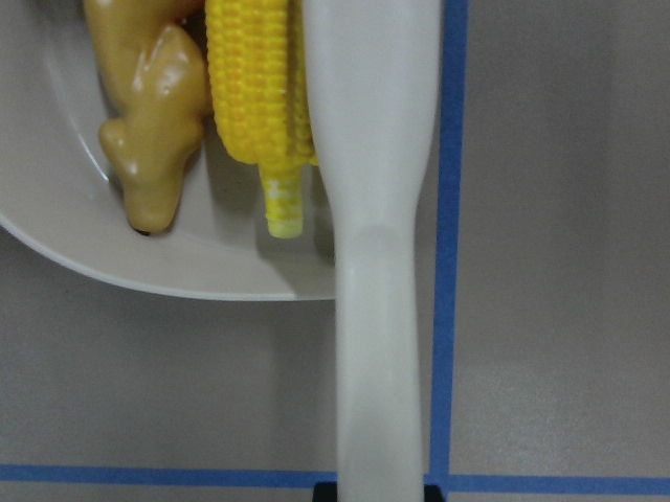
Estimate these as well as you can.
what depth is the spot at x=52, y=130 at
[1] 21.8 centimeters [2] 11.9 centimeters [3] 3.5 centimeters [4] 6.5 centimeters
[1]
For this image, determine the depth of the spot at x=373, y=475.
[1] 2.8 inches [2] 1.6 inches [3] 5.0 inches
[3]
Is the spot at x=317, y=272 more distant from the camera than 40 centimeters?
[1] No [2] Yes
[1]
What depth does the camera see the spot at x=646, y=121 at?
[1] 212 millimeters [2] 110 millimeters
[1]
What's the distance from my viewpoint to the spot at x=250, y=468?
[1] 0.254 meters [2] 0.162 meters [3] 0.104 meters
[1]
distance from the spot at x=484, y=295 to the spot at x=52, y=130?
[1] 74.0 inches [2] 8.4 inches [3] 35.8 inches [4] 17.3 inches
[2]
